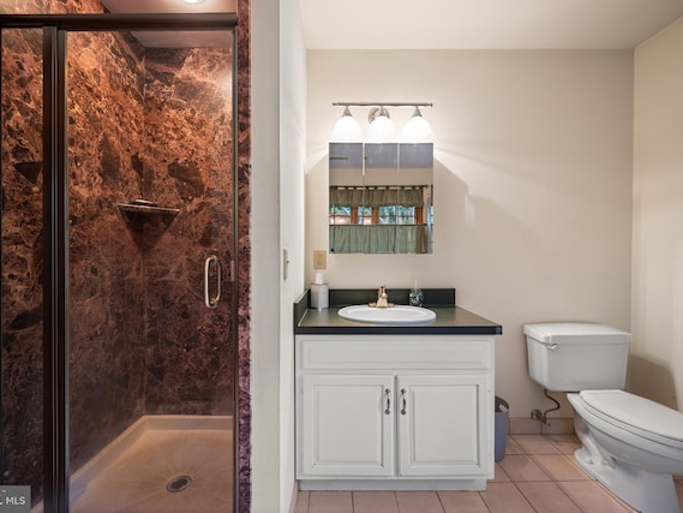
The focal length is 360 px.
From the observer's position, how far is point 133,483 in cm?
155

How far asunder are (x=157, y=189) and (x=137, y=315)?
1.98 ft

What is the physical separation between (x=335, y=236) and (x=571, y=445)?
187 centimetres

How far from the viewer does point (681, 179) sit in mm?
2046

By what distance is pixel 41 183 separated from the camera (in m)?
1.44

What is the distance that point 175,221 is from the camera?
1.66 m

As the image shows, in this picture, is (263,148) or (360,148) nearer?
(263,148)

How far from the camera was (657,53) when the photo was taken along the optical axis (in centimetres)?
217

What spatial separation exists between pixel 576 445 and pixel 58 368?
2.74 meters

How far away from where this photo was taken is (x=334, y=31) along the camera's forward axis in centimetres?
208

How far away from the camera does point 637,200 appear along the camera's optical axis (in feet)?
7.55

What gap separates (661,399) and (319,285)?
2063 mm

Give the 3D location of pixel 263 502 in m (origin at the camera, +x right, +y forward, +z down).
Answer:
(-0.28, 1.30, 0.88)

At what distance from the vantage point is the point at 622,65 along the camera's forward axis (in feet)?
7.59

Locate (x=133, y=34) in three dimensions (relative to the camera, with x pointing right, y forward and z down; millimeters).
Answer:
(-868, 1499, -927)

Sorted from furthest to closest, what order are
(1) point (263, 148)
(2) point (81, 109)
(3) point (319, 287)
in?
(3) point (319, 287)
(2) point (81, 109)
(1) point (263, 148)

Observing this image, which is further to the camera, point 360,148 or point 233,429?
point 360,148

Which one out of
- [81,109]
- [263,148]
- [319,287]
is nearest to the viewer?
[263,148]

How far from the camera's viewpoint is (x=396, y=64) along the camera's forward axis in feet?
7.44

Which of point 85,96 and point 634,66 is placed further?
point 634,66

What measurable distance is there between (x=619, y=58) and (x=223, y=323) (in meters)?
2.81

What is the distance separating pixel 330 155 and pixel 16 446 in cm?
200

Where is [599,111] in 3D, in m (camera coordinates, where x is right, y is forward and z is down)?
(1.60, 2.32, -0.90)
